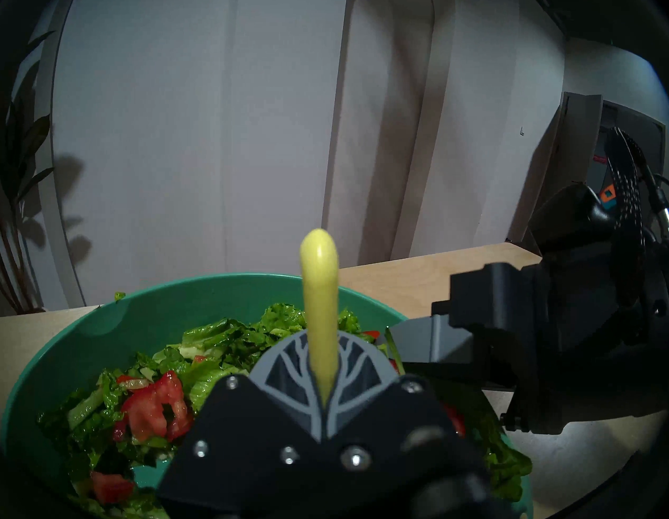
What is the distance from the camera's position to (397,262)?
44.7 centimetres

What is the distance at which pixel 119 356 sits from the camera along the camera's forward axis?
14.7 centimetres

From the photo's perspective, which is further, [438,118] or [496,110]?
[496,110]

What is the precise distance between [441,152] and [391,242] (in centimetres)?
76.7

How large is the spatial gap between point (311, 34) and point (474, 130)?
1.38 metres

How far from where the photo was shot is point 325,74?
111.9cm

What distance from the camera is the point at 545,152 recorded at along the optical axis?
9.687 ft

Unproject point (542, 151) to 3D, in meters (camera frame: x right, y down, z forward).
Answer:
(2.698, -1.395, 2.908)

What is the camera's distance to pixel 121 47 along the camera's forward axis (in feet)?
2.56

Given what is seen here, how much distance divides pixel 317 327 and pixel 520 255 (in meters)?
0.66

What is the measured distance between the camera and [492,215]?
282.7 cm

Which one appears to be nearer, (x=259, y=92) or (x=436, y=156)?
(x=259, y=92)

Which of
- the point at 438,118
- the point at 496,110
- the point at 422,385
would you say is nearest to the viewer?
the point at 422,385

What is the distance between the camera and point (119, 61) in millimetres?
808

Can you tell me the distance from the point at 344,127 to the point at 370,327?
5.069ft

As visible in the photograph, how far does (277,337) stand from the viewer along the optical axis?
0.597 feet

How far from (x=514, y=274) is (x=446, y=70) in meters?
1.95

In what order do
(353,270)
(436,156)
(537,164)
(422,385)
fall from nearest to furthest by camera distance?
(422,385), (353,270), (436,156), (537,164)

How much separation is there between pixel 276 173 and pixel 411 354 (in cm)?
122.0

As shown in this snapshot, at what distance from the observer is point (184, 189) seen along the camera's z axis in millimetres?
1187

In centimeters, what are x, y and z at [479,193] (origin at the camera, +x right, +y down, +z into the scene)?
(124.7, -56.7, 212.4)

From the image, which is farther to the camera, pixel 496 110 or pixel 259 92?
pixel 496 110

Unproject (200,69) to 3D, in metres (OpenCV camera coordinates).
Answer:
(-0.596, -0.853, 0.995)
